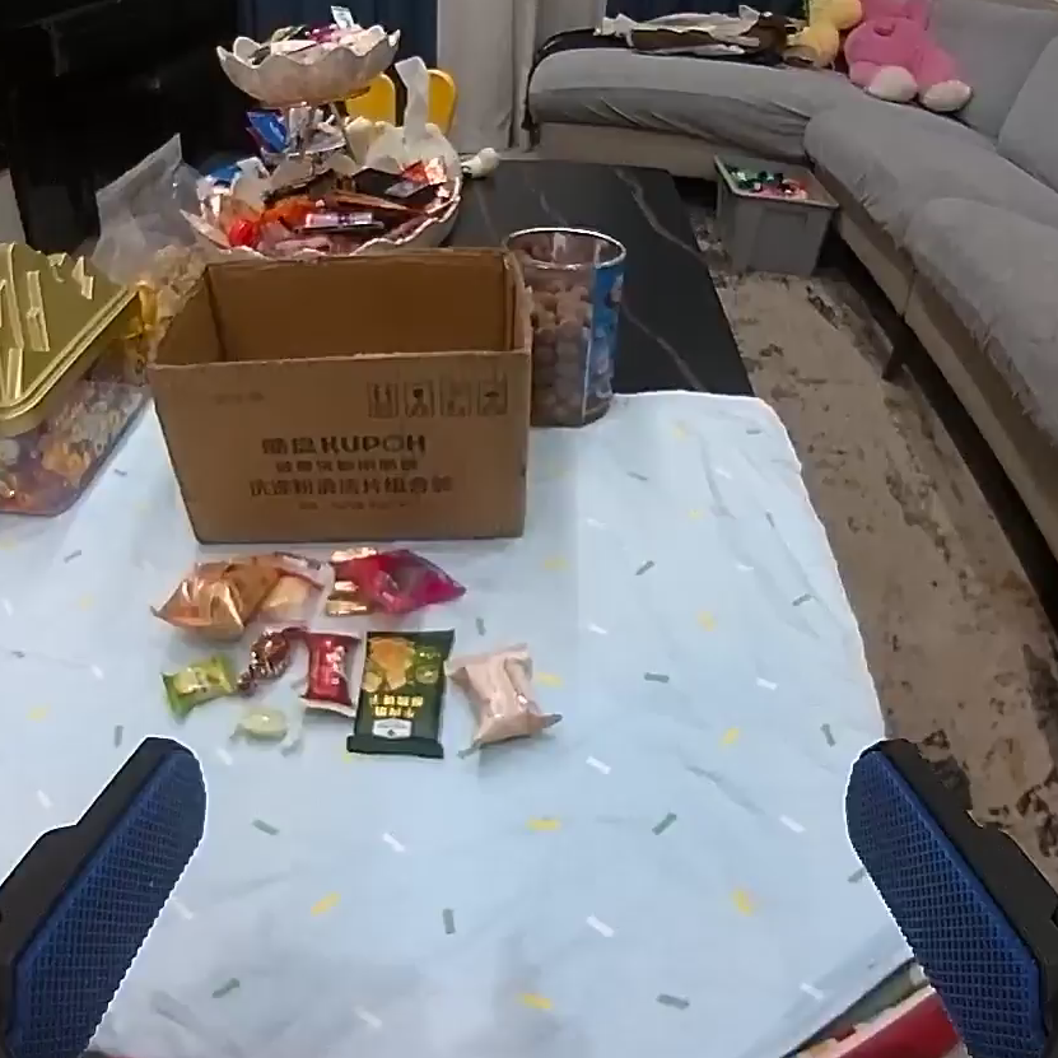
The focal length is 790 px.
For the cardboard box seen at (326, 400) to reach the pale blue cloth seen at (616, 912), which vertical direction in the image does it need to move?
Down
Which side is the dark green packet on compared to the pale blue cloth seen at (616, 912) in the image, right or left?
Left
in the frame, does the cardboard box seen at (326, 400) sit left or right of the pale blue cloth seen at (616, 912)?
Left
